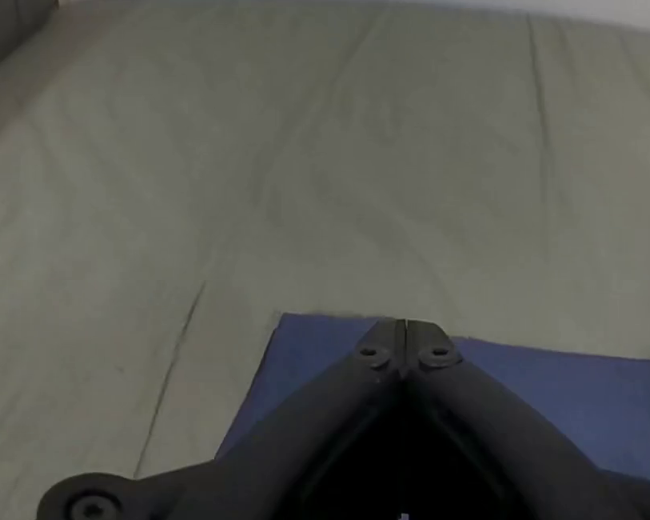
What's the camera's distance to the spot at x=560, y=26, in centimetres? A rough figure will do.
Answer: Roughly 71 cm
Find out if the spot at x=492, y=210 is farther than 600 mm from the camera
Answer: No
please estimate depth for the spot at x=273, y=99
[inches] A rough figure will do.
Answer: Roughly 21 in
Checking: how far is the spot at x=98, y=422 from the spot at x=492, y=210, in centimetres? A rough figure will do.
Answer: Roughly 38 cm
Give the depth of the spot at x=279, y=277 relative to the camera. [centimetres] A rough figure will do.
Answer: Roughly 37 cm
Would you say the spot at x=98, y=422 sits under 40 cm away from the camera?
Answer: Yes
